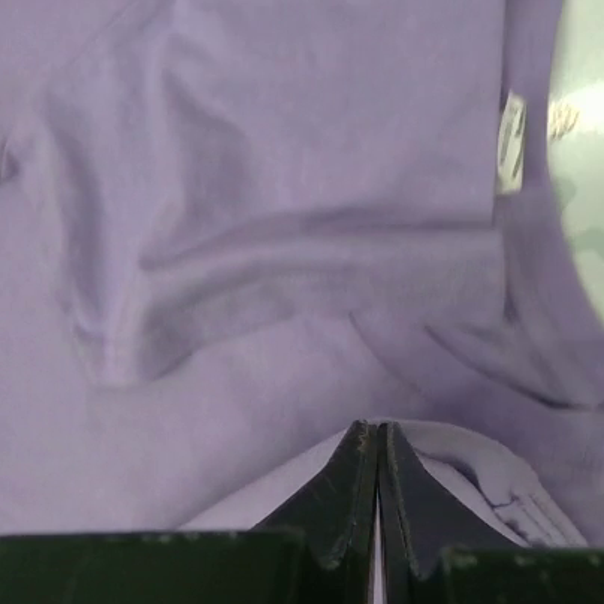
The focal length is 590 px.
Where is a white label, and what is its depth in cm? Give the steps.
Position in the image: (515, 109)
Edge pixels: (508, 194), (514, 94)
Apparent size = sqrt((514 - 508)^2 + (194 - 94)^2) = 100 px
Real size: about 3.1 cm
Distance = focal length * real size / apparent size = 590 * 3.1 / 100 = 18.3 cm
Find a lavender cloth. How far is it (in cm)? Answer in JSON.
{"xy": [535, 419], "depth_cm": 21.5}
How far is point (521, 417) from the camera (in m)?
0.216
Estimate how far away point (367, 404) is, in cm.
22.9
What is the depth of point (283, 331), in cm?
23.0
